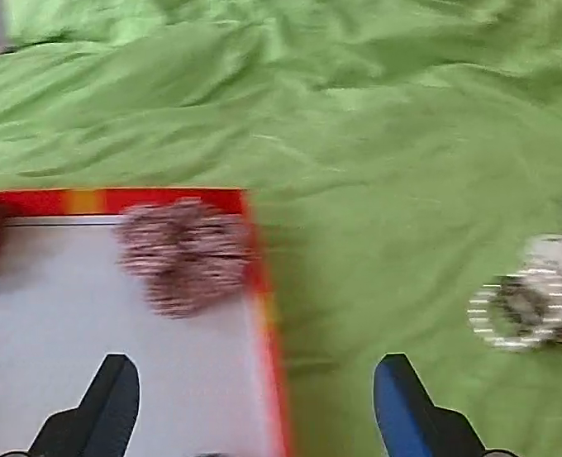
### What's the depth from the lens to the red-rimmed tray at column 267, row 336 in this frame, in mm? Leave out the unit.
280

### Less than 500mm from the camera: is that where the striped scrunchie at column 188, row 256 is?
Yes

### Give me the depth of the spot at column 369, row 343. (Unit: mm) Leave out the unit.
300

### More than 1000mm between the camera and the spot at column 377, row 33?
No

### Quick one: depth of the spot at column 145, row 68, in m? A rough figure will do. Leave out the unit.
0.54

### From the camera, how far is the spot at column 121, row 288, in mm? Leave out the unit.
320

